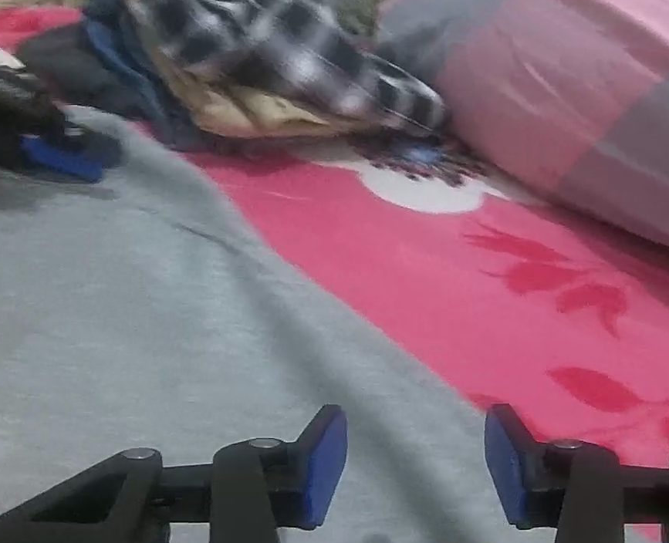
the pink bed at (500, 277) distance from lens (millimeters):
413
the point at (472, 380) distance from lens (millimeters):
316
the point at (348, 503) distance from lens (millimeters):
227
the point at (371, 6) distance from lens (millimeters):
802
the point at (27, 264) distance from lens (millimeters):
287
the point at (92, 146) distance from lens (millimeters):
352
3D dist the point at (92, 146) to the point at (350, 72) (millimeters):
212
